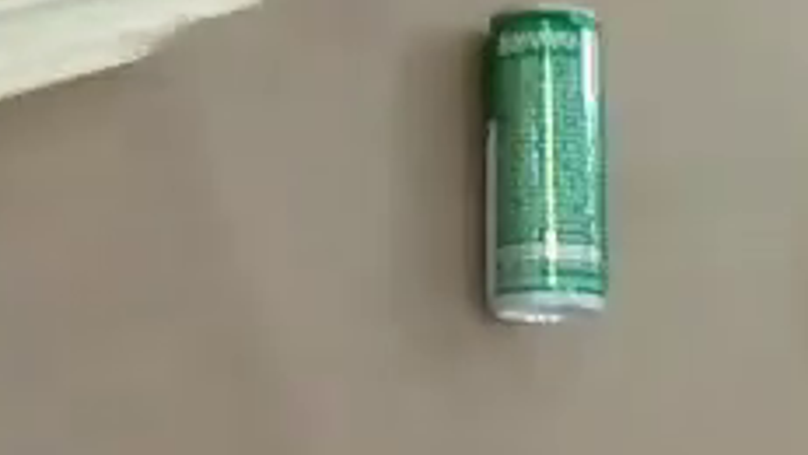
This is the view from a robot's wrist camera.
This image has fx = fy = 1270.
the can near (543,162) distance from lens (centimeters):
53
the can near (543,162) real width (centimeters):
5
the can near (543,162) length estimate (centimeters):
13
